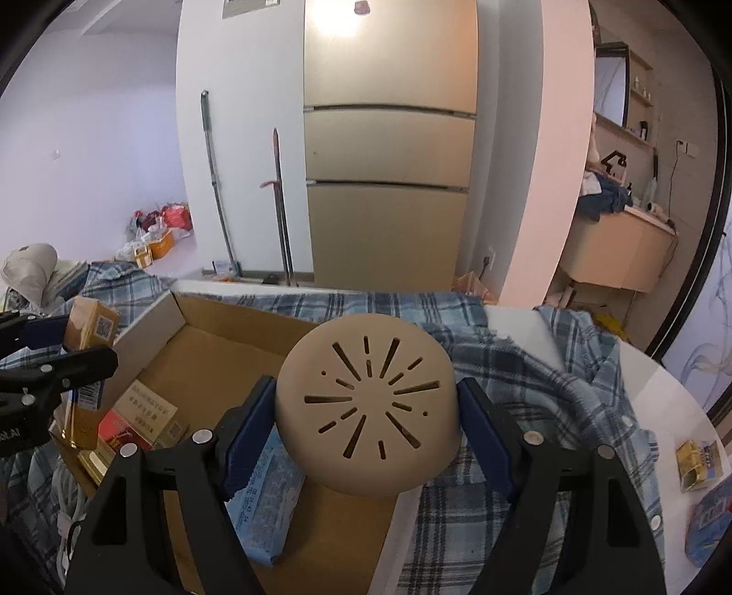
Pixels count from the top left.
The picture puts the surface at (470, 217) at a depth of one hundred thirty-five centimetres.
The additional distance from the camera to the surface at (175, 224), beyond the surface at (439, 509), is two hundred seven centimetres.
The surface at (514, 129) has a depth from the camera of eighty-six centimetres.
The straight-line distance between the surface at (470, 217) and the surface at (318, 388) is one hundred forty-six centimetres.
The distance separating the surface at (235, 419) and the surface at (177, 148) is roughly three hundred fifty-two centimetres.
Relative to the camera, the surface at (235, 419) sits at a depth of eight centimetres.
Between the surface at (318, 388) and the surface at (177, 148), the one more in the foreground is the surface at (318, 388).
